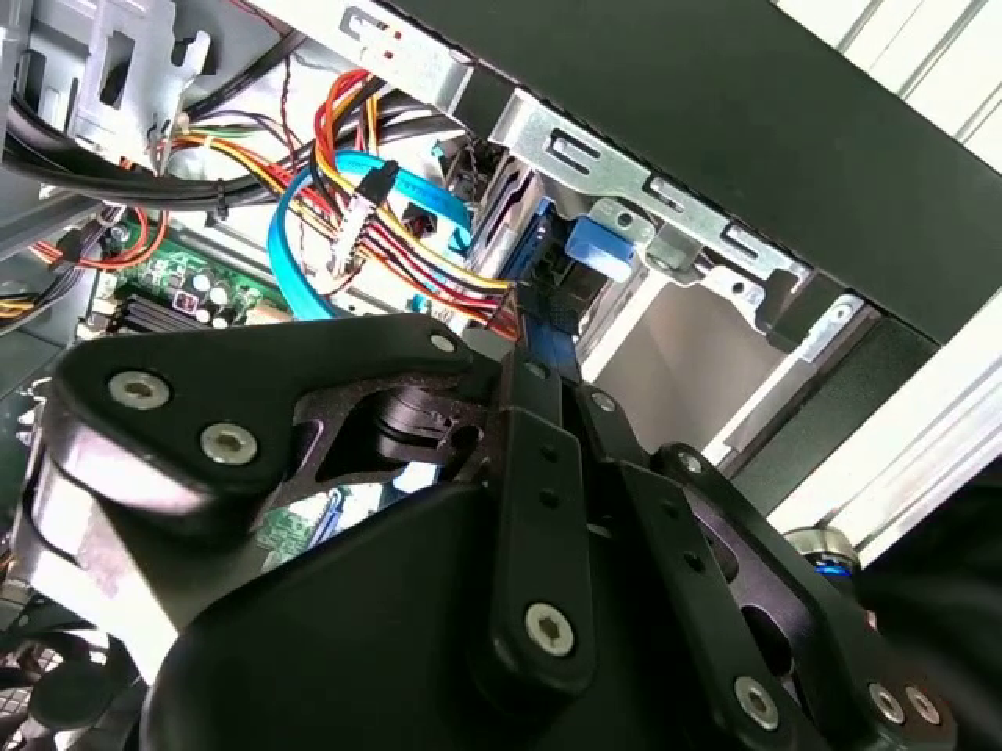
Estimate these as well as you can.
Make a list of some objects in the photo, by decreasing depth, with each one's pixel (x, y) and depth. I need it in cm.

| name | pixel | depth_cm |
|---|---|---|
| black computer fan | [75, 687] | 32.9 |
| green circuit board | [165, 277] | 31.3 |
| black cable | [290, 43] | 26.9 |
| black cable | [119, 185] | 22.0 |
| silver metal bracket | [133, 35] | 21.9 |
| blue flat cable | [431, 197] | 20.1 |
| black cable | [30, 144] | 18.7 |
| blue plastic latch | [595, 246] | 15.2 |
| blue flat cable | [306, 304] | 13.8 |
| silver metal bracket | [558, 147] | 13.5 |
| silver metal bracket | [365, 33] | 12.3 |

